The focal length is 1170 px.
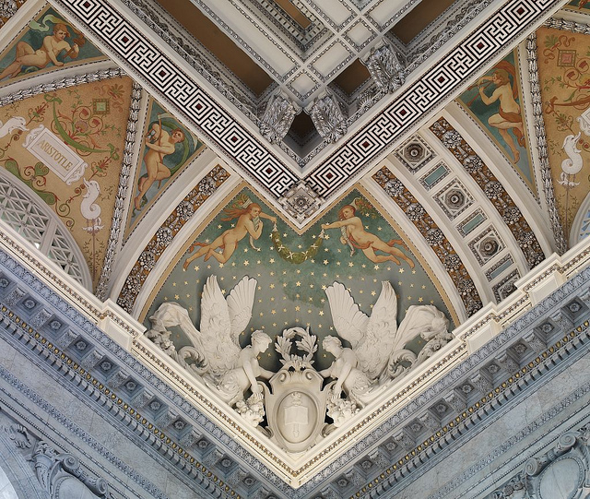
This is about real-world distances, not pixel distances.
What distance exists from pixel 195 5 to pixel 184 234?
10.0 ft

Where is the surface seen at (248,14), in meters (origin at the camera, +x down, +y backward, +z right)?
(-2.94, -14.57, -0.58)

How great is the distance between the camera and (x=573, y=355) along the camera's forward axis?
12797 millimetres

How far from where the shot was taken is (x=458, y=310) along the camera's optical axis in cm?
1534

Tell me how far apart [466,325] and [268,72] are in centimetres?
405

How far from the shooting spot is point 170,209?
15672 millimetres

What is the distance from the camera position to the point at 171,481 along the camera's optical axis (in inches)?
532

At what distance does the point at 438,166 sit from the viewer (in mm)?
15664

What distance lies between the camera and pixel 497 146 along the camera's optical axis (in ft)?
50.5

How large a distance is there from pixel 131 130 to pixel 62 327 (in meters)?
3.45

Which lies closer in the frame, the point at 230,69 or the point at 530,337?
the point at 530,337

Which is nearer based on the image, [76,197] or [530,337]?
[530,337]

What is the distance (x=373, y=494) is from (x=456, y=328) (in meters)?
2.39

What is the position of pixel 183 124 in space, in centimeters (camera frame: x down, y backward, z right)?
(-161, -1498, -143)

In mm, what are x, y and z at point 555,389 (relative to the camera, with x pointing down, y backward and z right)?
(1531, -12750, 2846)

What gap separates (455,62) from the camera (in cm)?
1436

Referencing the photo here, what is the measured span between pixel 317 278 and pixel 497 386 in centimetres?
375

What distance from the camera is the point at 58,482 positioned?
12219 millimetres

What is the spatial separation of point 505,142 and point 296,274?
338cm

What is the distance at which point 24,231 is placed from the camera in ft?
47.8
